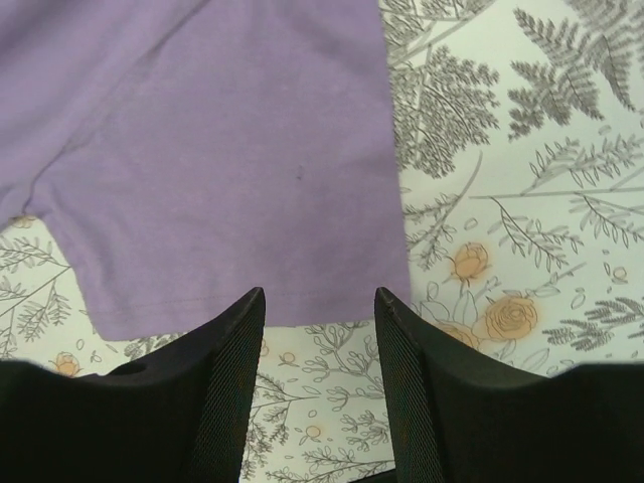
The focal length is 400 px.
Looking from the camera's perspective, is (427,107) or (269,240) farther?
(269,240)

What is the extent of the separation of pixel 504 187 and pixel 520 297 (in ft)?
0.195

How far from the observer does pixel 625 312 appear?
20.1cm

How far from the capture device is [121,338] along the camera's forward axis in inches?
9.49

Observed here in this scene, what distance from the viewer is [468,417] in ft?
0.176

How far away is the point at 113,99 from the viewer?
0.661 ft

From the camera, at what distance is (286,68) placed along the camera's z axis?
7.36 inches

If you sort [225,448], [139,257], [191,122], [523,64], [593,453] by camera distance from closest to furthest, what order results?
[593,453] → [225,448] → [523,64] → [191,122] → [139,257]

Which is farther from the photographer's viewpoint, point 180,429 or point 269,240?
point 269,240

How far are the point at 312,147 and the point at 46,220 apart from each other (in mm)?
162

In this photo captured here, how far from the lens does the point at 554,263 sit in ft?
0.651

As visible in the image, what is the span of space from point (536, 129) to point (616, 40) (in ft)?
0.148

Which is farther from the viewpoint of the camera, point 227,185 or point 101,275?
point 101,275

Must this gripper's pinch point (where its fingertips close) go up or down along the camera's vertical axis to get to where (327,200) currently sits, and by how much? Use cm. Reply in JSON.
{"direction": "up", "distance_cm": 4.2}

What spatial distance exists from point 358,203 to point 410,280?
4.9cm

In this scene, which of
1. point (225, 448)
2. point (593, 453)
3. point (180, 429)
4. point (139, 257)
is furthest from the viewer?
point (139, 257)

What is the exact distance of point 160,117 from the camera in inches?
7.92

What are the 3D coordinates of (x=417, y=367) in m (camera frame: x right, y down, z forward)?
(0.020, 0.026, 0.083)

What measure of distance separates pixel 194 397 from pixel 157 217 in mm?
168

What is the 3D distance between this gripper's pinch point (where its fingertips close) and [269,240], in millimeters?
73

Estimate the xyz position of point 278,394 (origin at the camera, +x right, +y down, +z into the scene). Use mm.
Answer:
(-27, 92, 243)

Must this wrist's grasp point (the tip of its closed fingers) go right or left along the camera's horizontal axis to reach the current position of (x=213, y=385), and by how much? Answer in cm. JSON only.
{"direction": "left", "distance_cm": 2.1}

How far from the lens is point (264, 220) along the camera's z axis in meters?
0.211

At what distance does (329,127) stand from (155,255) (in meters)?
0.122

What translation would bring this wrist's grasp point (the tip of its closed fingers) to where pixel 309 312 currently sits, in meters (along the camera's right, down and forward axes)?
(-0.006, 0.018, 0.074)

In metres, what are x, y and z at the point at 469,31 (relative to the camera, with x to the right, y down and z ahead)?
(0.065, -0.095, 0.173)

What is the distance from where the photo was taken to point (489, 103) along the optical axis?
181 millimetres
